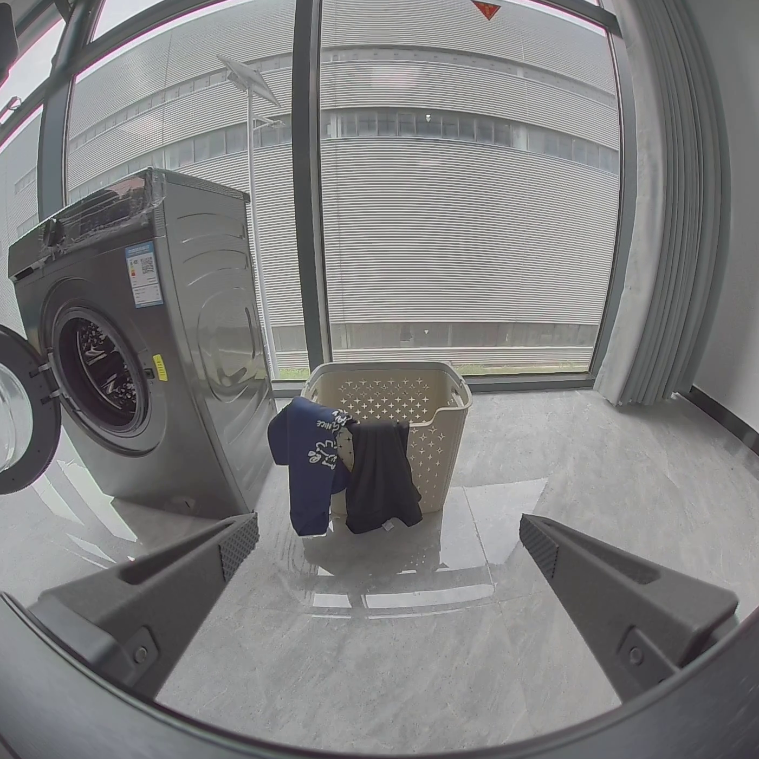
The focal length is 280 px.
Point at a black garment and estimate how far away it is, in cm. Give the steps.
Location: (382, 490)
Opposite edges: (350, 478), (411, 474)
Size in pixels = √((411 - 350)² + (478 - 474)²) = 61 px
True size ≈ 13.1 cm
Depth = focal length · true size / size in pixels = 280 · 13.1 / 61 = 60.1 cm
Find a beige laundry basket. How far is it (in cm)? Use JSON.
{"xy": [429, 395], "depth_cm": 81.8}
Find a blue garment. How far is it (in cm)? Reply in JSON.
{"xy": [303, 433], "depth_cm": 55.2}
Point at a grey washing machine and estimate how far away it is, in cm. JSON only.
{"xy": [133, 285], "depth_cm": 38.7}
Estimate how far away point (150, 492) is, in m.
0.629
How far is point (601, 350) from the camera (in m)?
1.305
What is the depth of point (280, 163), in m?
0.911
